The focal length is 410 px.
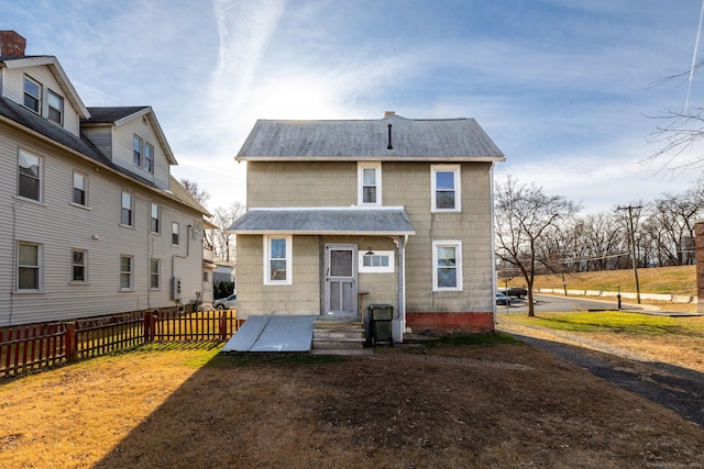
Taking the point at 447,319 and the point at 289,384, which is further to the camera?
the point at 447,319

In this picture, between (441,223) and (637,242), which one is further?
(637,242)

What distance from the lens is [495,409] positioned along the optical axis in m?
6.11

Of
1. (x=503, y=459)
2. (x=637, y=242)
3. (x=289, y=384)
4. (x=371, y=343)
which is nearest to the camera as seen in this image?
(x=503, y=459)

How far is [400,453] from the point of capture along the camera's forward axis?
463cm

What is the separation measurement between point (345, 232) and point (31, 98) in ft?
38.8

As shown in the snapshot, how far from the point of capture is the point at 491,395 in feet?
22.2

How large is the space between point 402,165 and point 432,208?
1799 millimetres

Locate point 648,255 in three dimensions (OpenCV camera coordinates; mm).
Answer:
(44987, 3172, 61781)

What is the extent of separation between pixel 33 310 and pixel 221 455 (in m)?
11.8

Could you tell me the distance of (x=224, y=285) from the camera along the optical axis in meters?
34.5

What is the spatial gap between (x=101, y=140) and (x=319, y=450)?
17238 millimetres

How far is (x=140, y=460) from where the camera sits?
4.37 meters

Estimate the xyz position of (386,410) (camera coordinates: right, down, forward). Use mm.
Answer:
(509, 2587, 5984)

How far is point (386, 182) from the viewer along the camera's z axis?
1387 cm

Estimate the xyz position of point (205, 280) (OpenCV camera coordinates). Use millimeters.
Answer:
(-10359, 3259, 28719)

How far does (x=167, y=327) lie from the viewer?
40.8 ft

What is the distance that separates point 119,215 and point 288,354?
11.6m

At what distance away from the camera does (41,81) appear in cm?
1414

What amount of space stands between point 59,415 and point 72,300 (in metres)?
10.3

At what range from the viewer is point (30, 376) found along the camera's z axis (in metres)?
8.11

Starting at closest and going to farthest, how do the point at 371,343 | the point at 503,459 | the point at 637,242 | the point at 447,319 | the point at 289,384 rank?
the point at 503,459
the point at 289,384
the point at 371,343
the point at 447,319
the point at 637,242
